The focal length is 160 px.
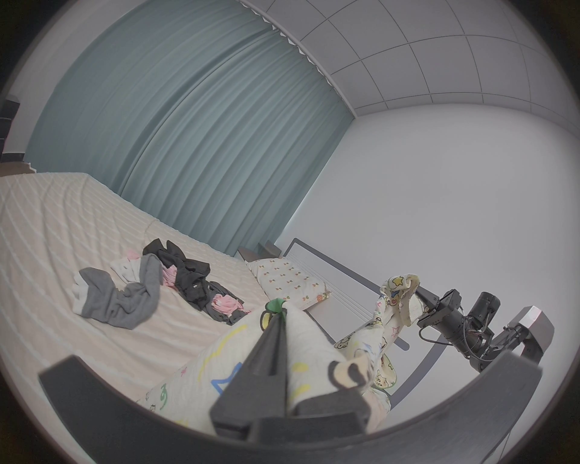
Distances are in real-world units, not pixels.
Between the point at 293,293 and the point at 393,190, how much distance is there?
105.9 cm

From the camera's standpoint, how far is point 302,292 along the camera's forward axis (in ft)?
3.20

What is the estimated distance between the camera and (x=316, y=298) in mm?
978

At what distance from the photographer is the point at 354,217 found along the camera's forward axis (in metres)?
1.22

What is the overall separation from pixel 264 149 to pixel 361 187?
1.03 meters

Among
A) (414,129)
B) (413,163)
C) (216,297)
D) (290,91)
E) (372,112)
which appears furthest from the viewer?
(372,112)

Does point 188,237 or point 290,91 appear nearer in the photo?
point 188,237

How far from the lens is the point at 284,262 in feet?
4.56

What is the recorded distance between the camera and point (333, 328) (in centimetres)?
86.3

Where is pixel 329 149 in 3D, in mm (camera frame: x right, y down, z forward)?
(547, -1101, 1903)

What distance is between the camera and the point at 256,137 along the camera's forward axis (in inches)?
55.46

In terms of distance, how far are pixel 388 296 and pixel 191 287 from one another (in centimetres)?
63.4

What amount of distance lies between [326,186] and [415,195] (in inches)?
38.25

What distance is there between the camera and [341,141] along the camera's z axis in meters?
1.94

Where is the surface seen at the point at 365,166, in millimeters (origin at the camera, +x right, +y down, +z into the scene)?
(761, -648, 1397)

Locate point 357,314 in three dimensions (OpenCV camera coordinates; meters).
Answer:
(0.401, 0.488, 0.804)

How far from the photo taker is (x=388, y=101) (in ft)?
4.59

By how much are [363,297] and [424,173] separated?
100.2cm

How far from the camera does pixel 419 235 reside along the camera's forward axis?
77.4cm

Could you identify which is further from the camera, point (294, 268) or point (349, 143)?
point (349, 143)

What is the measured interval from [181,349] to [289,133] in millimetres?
1917

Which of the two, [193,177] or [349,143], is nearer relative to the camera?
[193,177]

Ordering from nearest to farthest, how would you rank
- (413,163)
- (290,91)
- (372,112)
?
(413,163), (290,91), (372,112)
